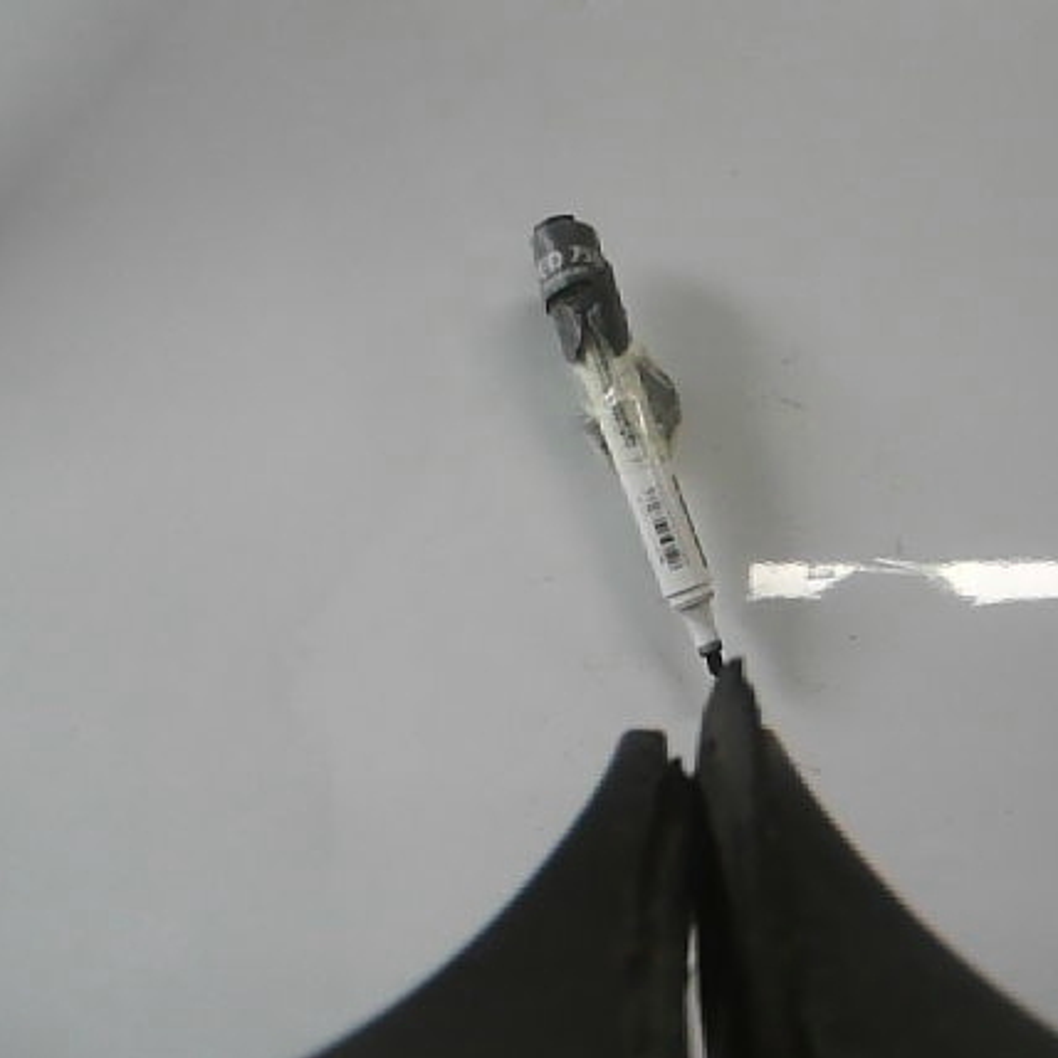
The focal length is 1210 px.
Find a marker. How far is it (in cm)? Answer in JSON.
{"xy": [629, 396], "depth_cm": 34.3}
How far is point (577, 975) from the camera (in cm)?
7.3
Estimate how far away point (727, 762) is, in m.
0.108
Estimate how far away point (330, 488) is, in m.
0.361
